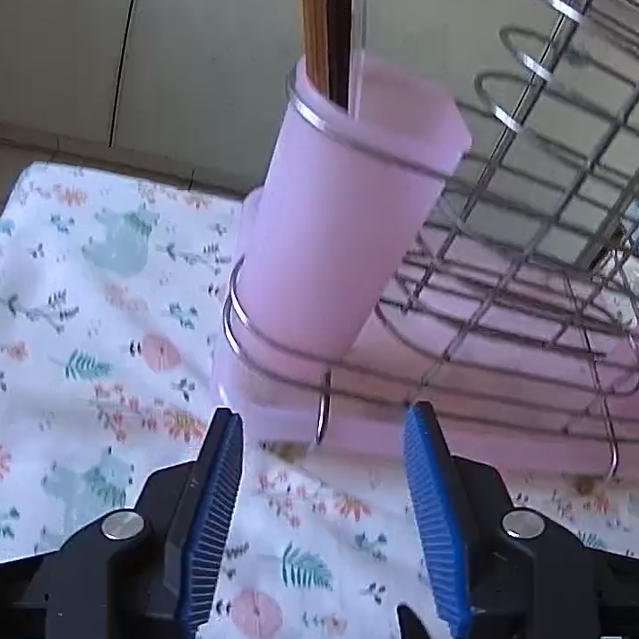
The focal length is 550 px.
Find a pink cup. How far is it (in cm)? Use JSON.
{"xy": [338, 220], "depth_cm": 17.6}
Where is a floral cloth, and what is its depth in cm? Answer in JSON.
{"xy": [59, 382], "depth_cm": 23.4}
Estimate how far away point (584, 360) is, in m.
0.31
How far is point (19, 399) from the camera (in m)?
0.22
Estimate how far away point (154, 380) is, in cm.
25.4
